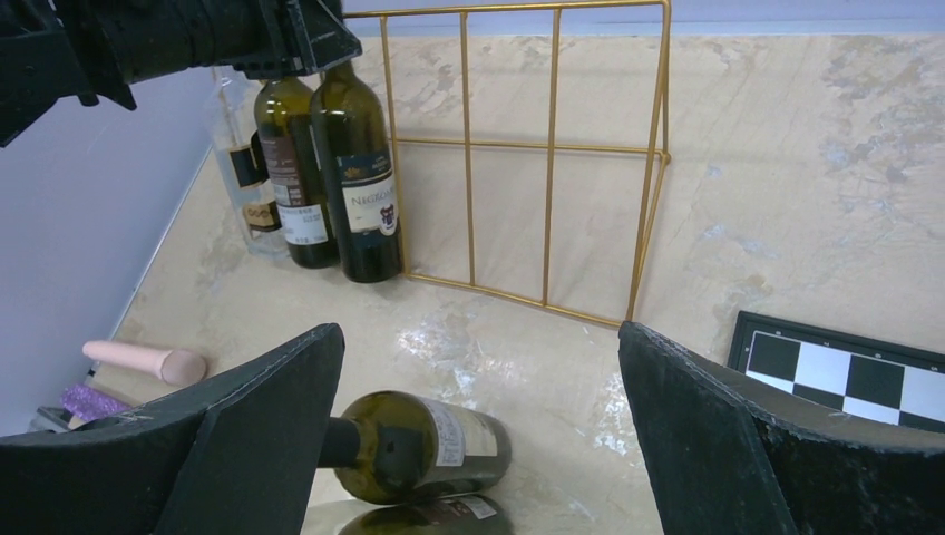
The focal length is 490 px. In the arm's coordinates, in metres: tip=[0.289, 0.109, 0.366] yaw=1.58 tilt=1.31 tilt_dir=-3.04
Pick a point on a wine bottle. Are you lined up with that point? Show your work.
Wine bottle: at (415, 448)
Going straight down, the gripper lands at: (610, 468)
Gap right in the image ~ -0.099 m
Gap up in the image ~ -0.002 m
Image right, in the arm's axes = (cos(yaw), sin(yaw)) = (cos(1.58), sin(1.58)) = (-0.009, 1.000)
Image up, in the arm's axes = (-sin(yaw), cos(yaw)) = (-1.000, -0.009)
Move = gap right * image right + gap up * image up = -0.099 * (-0.009, 1.000) + (-0.002) * (-1.000, -0.009) = (0.003, -0.099) m
New position = tip + move = (0.289, 0.109) + (0.003, -0.099) = (0.292, 0.010) m
Distance to move = sqrt(0.003**2 + (-0.099)**2) = 0.099 m
Lined up (within 0.02 m)? 0.099 >= 0.02, so no
